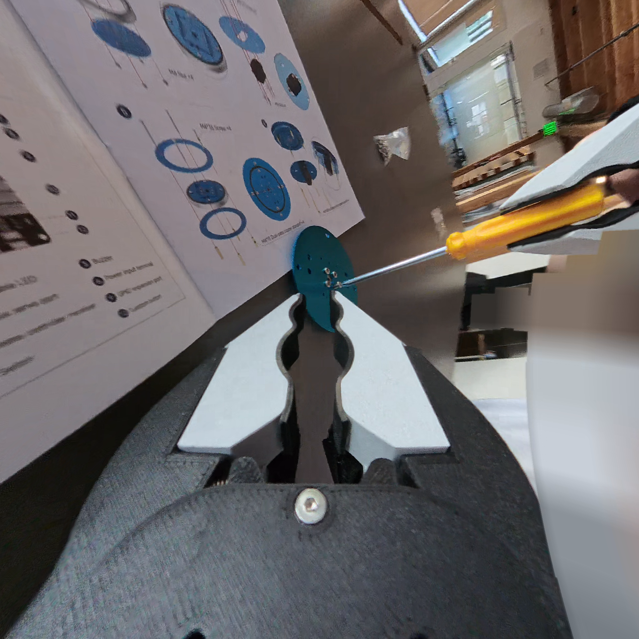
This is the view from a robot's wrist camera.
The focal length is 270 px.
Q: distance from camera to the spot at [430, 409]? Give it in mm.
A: 72 mm.
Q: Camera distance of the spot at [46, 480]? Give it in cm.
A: 7.4 cm.
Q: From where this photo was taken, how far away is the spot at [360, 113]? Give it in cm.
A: 33.5 cm.
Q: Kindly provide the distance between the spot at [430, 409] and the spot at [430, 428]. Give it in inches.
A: 0.2 in.
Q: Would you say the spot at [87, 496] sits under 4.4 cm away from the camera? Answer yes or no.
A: No.
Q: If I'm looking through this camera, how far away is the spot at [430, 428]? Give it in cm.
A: 6.8 cm.
